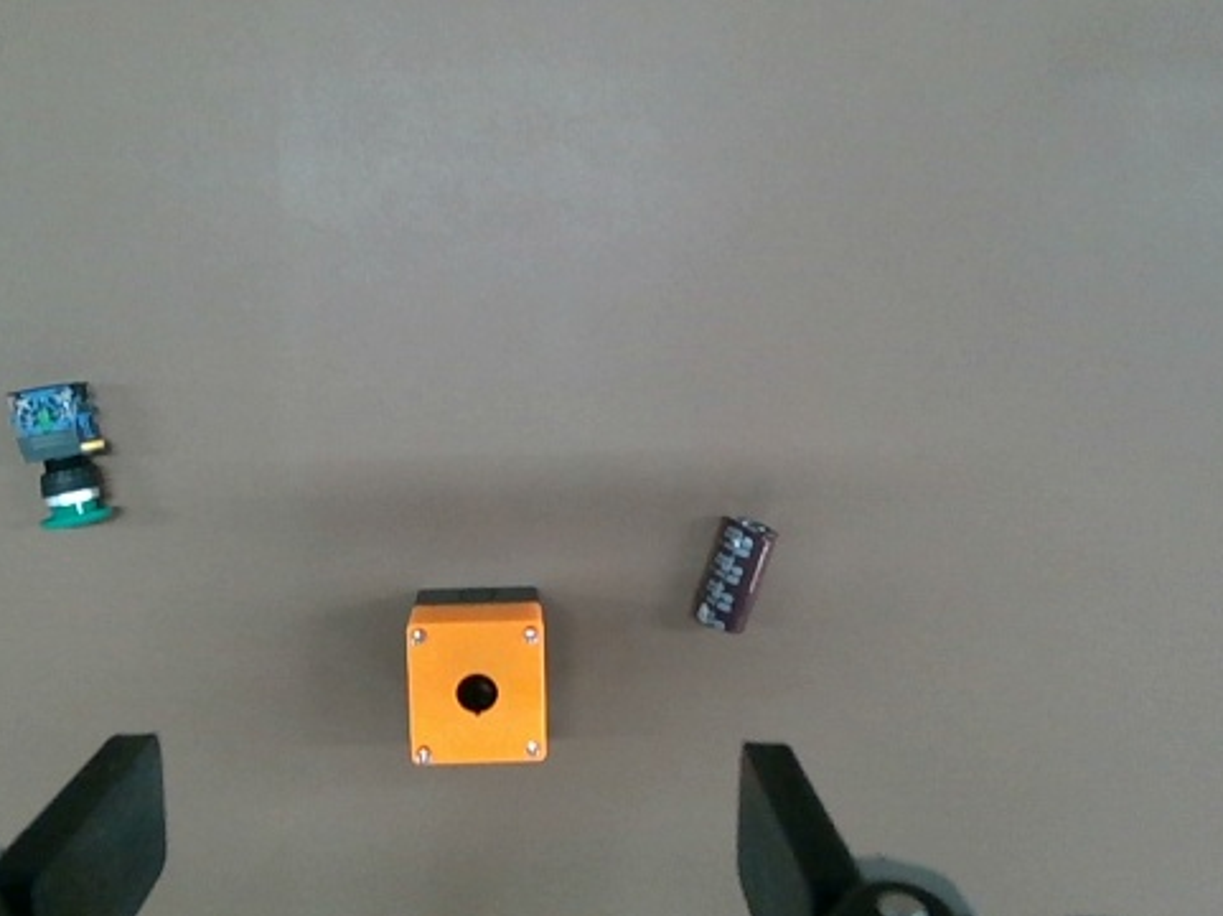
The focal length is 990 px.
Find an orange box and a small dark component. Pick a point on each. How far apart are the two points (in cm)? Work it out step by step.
Orange box: pixel (476, 645), depth: about 51.3 cm
Small dark component: pixel (741, 550), depth: about 54.8 cm
Offset across the image: about 15.2 cm
Depth offset = 54.8 - 51.3 = 3.5 cm
Distance = sqrt(offset across the image^2 + depth offset^2) = sqrt(15.2^2 + 3.5^2) = 15.6 cm
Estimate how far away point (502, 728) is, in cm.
52.0
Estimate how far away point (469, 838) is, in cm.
59.3
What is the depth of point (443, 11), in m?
0.533
